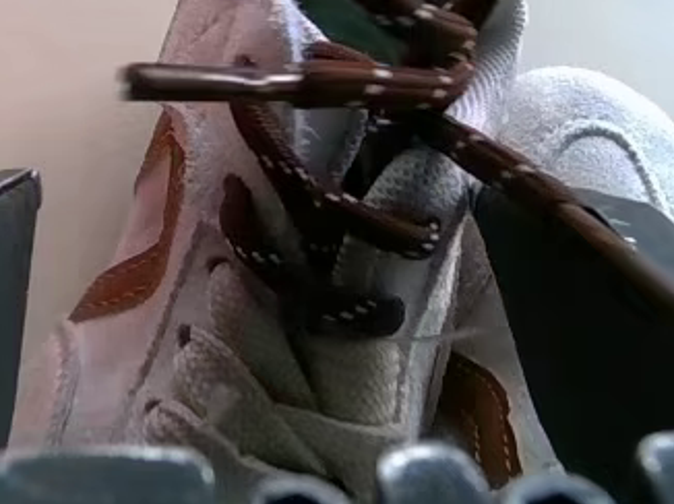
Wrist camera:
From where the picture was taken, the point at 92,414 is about 10.8 centimeters away.
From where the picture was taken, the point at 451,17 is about 9.4 centimeters away.
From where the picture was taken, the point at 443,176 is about 9.4 centimeters away.
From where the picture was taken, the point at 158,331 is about 10.2 centimeters away.
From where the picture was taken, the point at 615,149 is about 13.9 centimeters away.
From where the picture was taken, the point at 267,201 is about 9.5 centimeters away.
